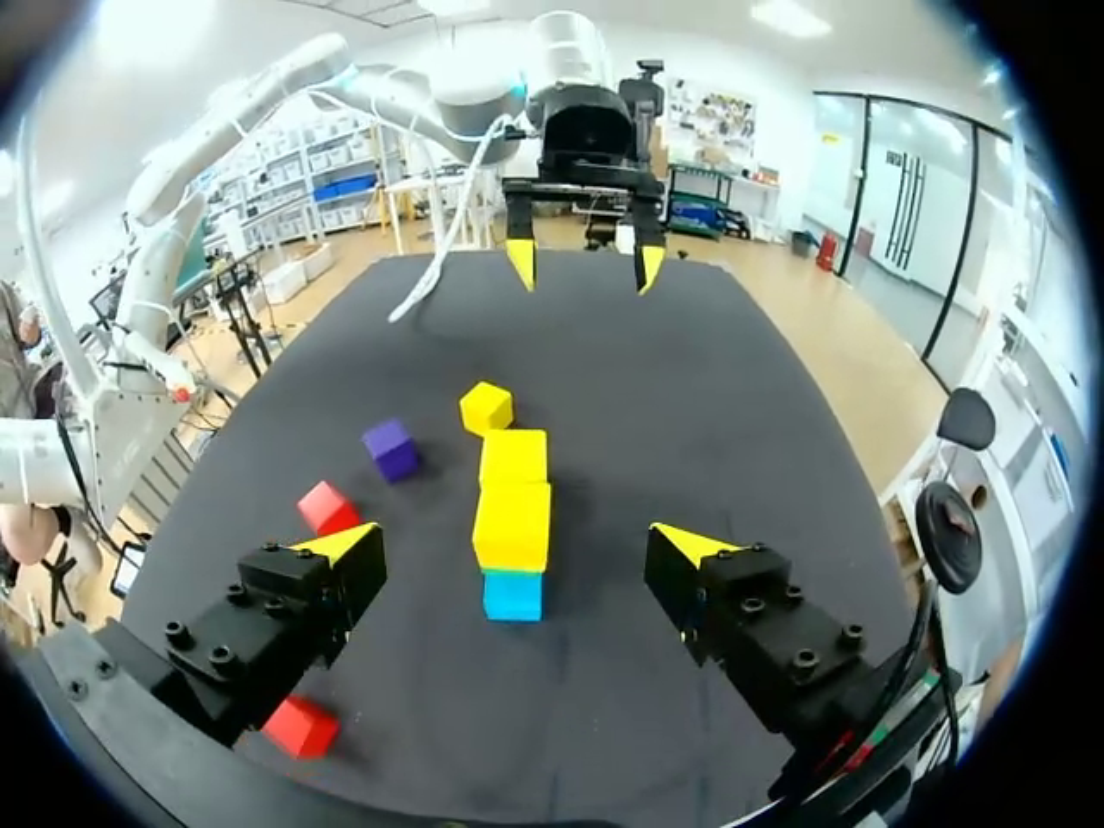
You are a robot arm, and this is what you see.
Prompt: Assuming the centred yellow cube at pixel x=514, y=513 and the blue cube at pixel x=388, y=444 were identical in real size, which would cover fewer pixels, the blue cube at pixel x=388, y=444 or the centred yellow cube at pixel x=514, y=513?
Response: The blue cube

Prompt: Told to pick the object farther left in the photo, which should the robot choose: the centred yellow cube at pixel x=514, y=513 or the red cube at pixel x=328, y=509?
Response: The red cube

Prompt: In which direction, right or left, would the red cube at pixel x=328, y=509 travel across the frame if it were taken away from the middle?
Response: Left

